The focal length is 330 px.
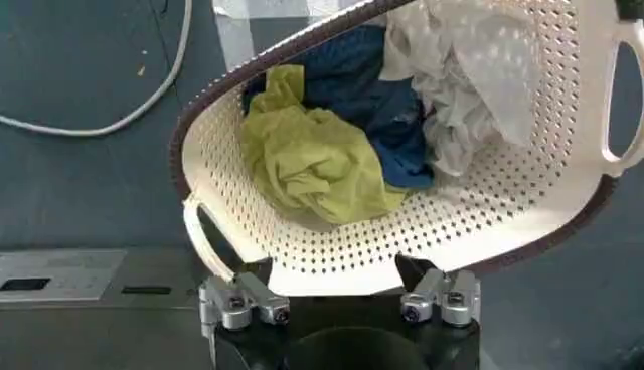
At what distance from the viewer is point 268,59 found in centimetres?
27.0

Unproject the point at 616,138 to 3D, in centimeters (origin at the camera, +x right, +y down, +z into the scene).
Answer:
(50.4, -8.8, 56.7)

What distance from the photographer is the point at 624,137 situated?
0.565 metres

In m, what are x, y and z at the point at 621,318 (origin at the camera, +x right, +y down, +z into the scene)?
(0.723, 0.312, 0.801)

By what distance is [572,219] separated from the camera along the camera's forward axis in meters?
0.358

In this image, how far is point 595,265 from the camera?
70.1 cm

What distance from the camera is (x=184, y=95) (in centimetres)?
53.1

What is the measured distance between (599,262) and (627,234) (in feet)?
0.260

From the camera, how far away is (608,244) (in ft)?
2.200

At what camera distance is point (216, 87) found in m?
0.289

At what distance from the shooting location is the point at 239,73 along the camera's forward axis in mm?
279
